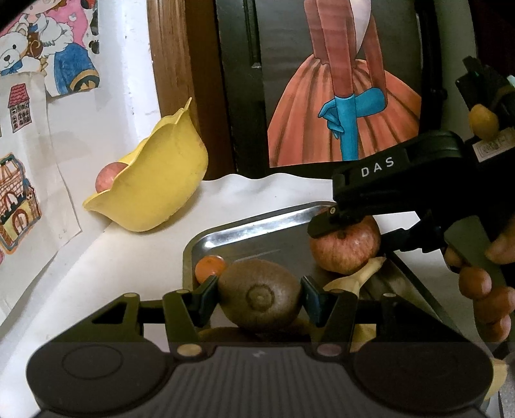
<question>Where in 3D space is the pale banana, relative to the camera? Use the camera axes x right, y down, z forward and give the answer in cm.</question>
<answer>(7.1, 4.3, 16.5)</answer>
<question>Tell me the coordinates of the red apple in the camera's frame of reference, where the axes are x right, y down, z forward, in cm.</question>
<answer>(7.1, 2.3, 18.4)</answer>
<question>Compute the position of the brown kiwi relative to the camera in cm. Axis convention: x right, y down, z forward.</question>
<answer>(0.1, 4.0, 12.0)</answer>
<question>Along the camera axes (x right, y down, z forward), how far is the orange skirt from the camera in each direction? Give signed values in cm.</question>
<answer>(14.1, -32.4, 64.0)</answer>
